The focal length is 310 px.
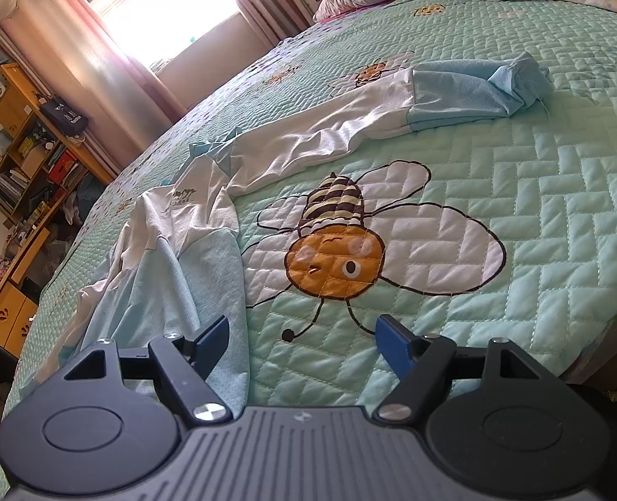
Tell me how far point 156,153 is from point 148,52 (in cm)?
164.9

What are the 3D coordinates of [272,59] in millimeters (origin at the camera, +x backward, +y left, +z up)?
(-1141, 149, 800)

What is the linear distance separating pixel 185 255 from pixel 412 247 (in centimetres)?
22.5

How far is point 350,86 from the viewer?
0.41 meters

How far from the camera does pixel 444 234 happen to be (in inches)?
6.31

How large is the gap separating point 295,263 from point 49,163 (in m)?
2.60

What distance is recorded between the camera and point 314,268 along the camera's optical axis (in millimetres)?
203

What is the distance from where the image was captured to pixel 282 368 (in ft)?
0.55

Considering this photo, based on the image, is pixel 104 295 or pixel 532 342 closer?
pixel 532 342

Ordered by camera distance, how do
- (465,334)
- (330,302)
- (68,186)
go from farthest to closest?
(68,186)
(330,302)
(465,334)

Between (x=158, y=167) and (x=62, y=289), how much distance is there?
490 millimetres

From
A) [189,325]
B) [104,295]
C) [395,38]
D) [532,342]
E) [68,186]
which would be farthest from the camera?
[68,186]

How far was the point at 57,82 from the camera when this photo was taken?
161.8 cm

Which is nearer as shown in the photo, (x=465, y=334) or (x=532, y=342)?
(x=532, y=342)

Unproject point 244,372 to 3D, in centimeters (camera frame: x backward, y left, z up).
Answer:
(-17.6, 3.8, -7.3)

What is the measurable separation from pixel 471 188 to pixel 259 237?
0.17 meters

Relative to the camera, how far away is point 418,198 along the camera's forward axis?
0.19 m

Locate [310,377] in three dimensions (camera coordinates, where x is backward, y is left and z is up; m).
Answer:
(-0.154, -0.001, -0.066)

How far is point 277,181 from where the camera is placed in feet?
1.04

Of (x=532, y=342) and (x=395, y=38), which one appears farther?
(x=395, y=38)

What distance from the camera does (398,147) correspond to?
23.1cm

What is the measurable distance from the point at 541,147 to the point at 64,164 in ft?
8.67

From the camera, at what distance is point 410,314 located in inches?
5.68
